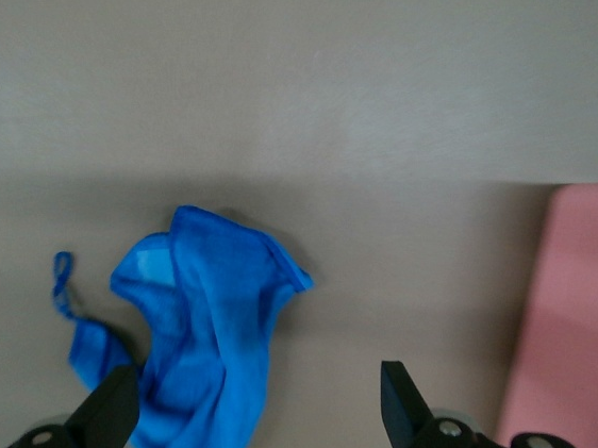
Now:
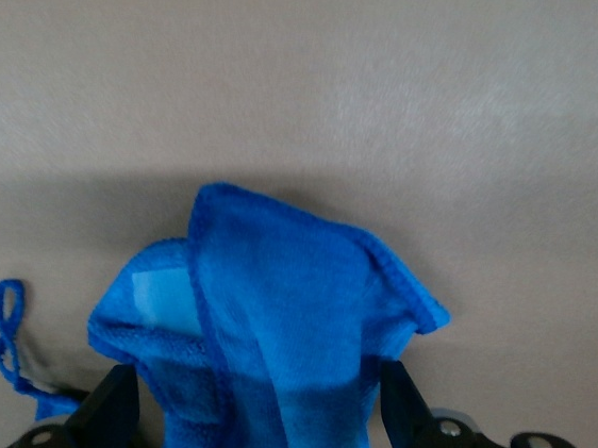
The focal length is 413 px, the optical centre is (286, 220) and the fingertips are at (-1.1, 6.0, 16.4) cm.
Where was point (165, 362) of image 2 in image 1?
[154, 301]
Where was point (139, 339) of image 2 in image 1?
[140, 289]
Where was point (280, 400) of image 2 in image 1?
[214, 320]
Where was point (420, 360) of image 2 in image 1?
[302, 307]
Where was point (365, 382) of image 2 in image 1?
[264, 316]
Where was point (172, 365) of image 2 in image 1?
[158, 303]
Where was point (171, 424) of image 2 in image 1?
[156, 337]
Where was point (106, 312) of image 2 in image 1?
[121, 273]
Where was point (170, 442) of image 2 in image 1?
[155, 347]
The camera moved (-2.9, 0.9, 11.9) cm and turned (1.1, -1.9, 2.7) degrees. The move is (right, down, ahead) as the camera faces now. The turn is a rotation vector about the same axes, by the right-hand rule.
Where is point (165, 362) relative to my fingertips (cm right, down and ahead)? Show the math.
Same point in image 1: (154, 301)
Lens distortion: small
Corrected for the turn = (154, 301) rotated by (-1.1, 1.9, -2.7) degrees = (173, 314)
Shift in y = 314 - 362 = -48 px
Pixels from centre = 314 - 220 = 94 px
Depth = (focal length * move down - pixels from centre * move ahead) / shift = (413 * 0.9 - 94 * 11.9) / (-48) = (371.7 - 1118.6) / (-48) = -746.9 / (-48) = 15.6 cm
Right of the camera = (x - centre x) * depth / focal length = (165 - 286) * 15.6 / 413 = -4.6 cm
Down from the camera = (y - centre y) * depth / focal length = (362 - 220) * 15.6 / 413 = 5.4 cm
From the fingertips = (right, down, depth) - fingertips = (-4.6, 5.4, 15.6) - (-1.1, 6.0, 16.4) = (-3.5, -0.6, -0.8) cm
Between the fingers? maybe
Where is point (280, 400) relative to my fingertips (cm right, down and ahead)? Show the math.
Same point in image 1: (214, 320)
Lens distortion: small
Corrected for the turn = (214, 320) rotated by (-1.1, 1.9, -2.7) degrees = (233, 331)
Shift in y = 331 - 400 = -69 px
Pixels from centre = 331 - 220 = 111 px
Depth = (focal length * move down - pixels from centre * move ahead) / shift = (413 * 0.9 - 111 * 11.9) / (-69) = (371.7 - 1320.9) / (-69) = -949.2 / (-69) = 13.8 cm
Right of the camera = (x - centre x) * depth / focal length = (280 - 286) * 13.8 / 413 = -0.2 cm
Down from the camera = (y - centre y) * depth / focal length = (400 - 220) * 13.8 / 413 = 6.0 cm
From the fingertips = (right, down, depth) - fingertips = (-0.2, 6.0, 13.8) - (-1.1, 6.0, 16.4) = (0.9, 0.0, -2.6) cm
Between the fingers? maybe
